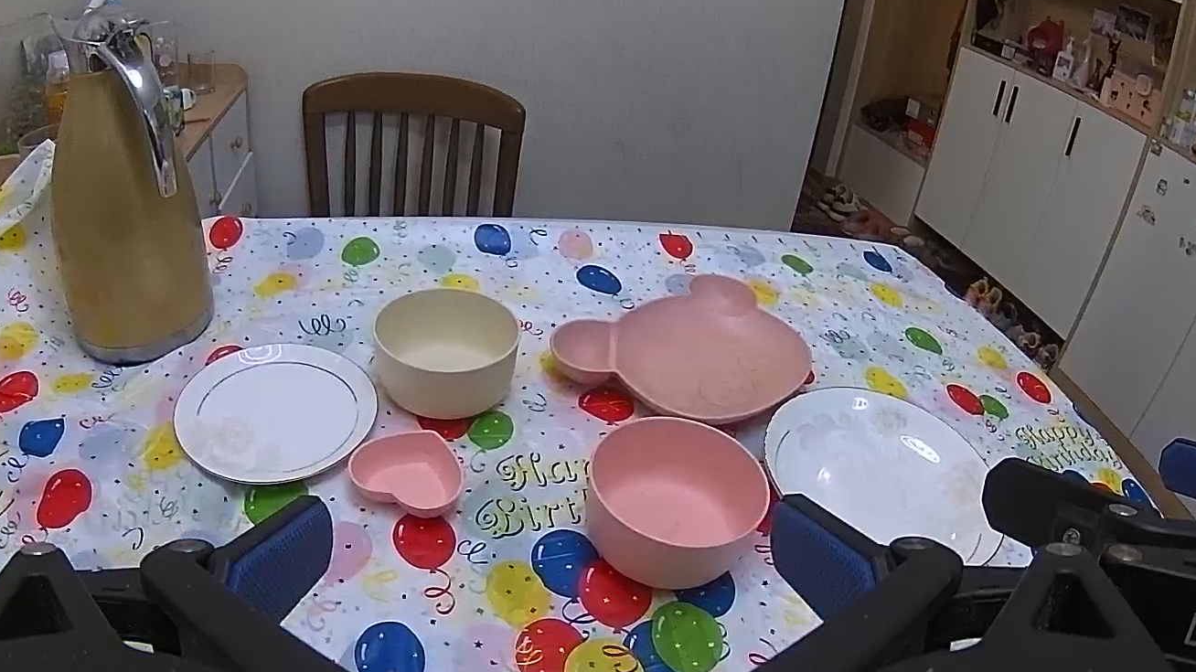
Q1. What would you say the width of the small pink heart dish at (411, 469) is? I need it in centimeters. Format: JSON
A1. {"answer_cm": 7.6}

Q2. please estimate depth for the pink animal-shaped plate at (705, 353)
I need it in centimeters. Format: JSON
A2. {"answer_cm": 61.9}

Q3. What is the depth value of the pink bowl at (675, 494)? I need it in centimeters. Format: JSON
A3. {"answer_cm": 45.9}

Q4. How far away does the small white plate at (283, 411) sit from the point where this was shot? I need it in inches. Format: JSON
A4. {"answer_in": 19.4}

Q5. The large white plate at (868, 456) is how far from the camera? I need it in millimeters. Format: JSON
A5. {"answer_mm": 520}

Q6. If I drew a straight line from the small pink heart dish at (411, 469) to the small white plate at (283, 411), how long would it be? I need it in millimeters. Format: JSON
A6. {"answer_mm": 116}

